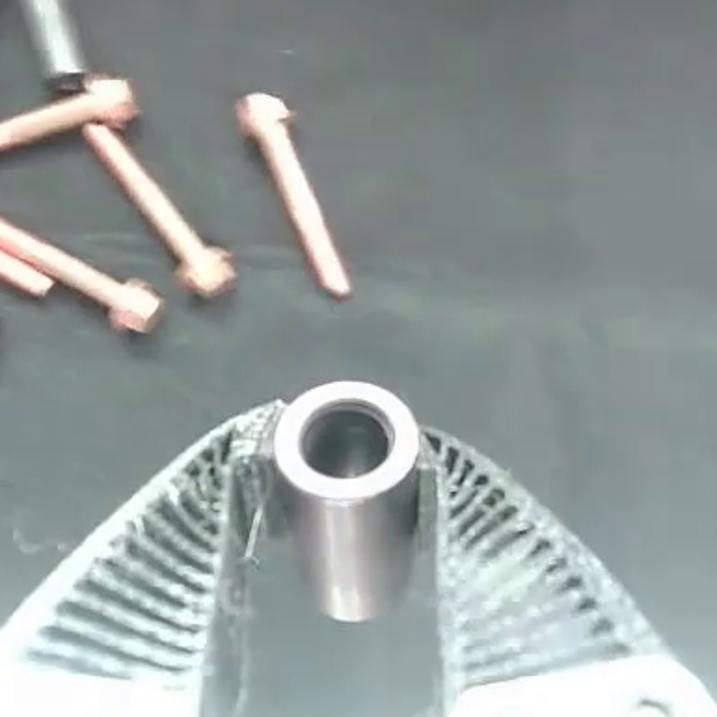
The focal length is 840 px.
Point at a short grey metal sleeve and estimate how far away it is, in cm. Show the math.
Position in the image: (347, 438)
Edges: (284, 501), (418, 501)
Apparent size = 418 - 284 = 134 px
Real size: about 1.9 cm
Depth = focal length * real size / apparent size = 840 * 1.9 / 134 = 11.9 cm
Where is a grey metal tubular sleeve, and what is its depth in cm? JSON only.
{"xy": [45, 6], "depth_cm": 31.7}
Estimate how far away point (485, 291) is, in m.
0.325
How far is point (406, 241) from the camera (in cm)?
32.6
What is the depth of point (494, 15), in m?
0.336
